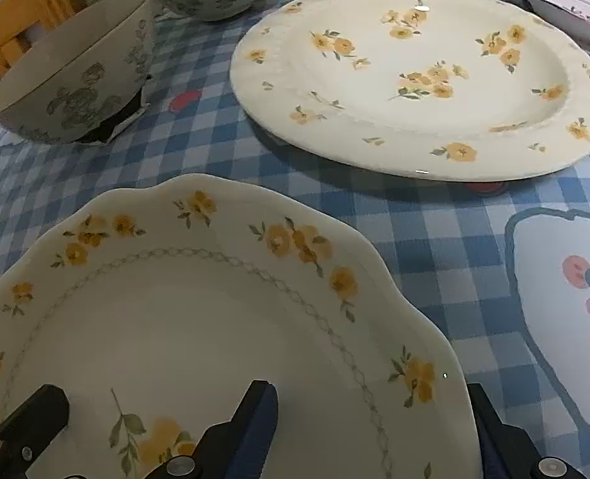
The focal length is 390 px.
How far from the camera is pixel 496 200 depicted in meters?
0.160

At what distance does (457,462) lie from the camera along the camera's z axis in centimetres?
7.8

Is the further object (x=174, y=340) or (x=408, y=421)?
(x=174, y=340)

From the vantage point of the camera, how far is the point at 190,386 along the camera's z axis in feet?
0.432

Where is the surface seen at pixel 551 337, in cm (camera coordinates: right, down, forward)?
(9.9, 3.6, 12.3)

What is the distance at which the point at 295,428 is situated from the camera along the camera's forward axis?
11.4cm

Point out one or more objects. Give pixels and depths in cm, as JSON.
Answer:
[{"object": "larger oval yellow-flower plate", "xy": [419, 73], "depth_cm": 20.9}, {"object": "small pink-rimmed plate", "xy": [582, 2], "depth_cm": 27.1}]

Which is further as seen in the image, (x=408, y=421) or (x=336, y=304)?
(x=336, y=304)

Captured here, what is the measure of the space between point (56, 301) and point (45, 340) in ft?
0.059

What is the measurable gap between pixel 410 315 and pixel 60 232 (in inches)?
5.78

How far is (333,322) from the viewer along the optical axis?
12.0 cm

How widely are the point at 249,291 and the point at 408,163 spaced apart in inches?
2.86

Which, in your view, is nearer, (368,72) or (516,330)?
(516,330)

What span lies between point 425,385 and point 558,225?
0.366 ft

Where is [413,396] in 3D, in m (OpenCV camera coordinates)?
(0.032, 0.043, 0.096)

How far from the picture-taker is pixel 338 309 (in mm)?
119

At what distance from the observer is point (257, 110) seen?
164 millimetres

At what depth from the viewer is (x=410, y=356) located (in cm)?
9.9
